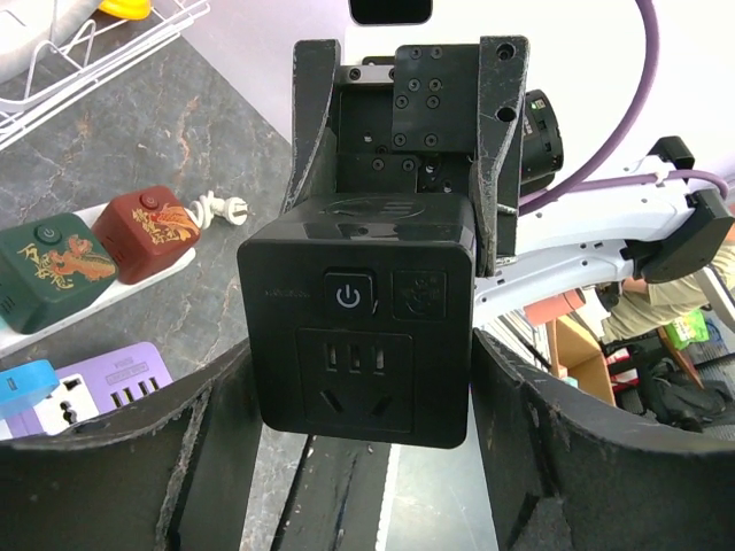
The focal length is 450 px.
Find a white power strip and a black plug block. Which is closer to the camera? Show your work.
White power strip: pixel (14, 341), depth: about 30.1 cm
Black plug block: pixel (358, 281), depth: about 10.7 cm
Depths: 10.7 < 30.1
Closer: black plug block
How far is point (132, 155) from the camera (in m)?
0.478
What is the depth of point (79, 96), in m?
0.447
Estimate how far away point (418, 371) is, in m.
0.114
